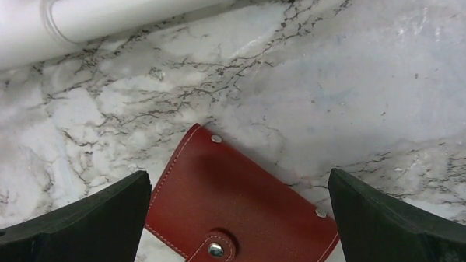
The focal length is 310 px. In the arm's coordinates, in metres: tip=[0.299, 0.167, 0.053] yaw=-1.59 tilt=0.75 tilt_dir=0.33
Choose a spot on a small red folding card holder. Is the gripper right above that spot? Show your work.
Small red folding card holder: pixel (257, 240)
Spot straight below the gripper: (250, 166)
Error right in the image ≈ 0.004 m
Error up in the image ≈ -0.041 m
Image right, in the arm's axes = (cos(yaw), sin(yaw)) = (cos(-1.59), sin(-1.59)) = (-0.019, -1.000)
Image up, in the arm's axes = (-sin(yaw), cos(yaw)) = (1.000, -0.019)
Move = error right * image right + error up * image up = 0.004 * (-0.019, -1.000) + (-0.041) * (1.000, -0.019) = (-0.041, -0.003) m
Goal = tip + move = (0.299, 0.167) + (-0.041, -0.003) = (0.258, 0.164) m
Length of the move = sqrt((-0.041)^2 + (-0.003)^2) = 0.041 m
Lined up (within 0.02 m)? 0.041 >= 0.02, so no
